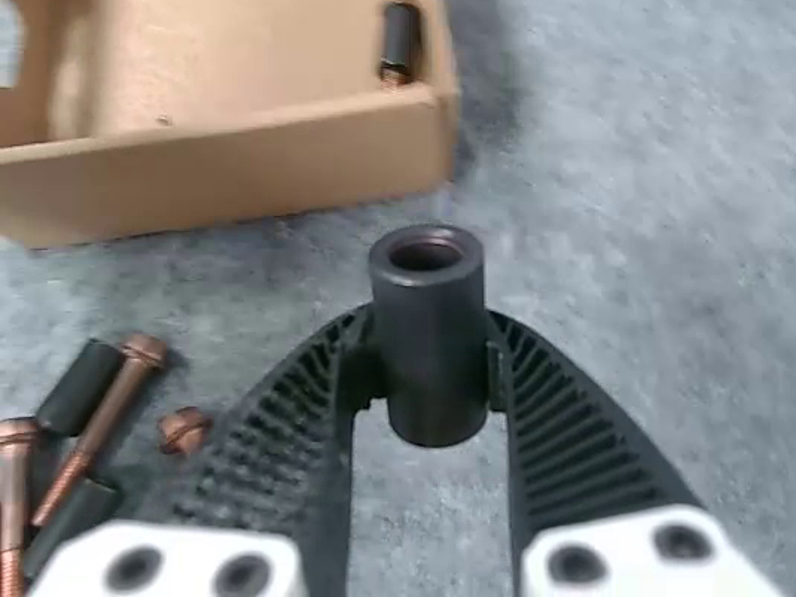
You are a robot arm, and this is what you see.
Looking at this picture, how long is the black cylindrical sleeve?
41 mm

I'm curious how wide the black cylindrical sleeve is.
20 mm

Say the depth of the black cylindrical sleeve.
118 mm

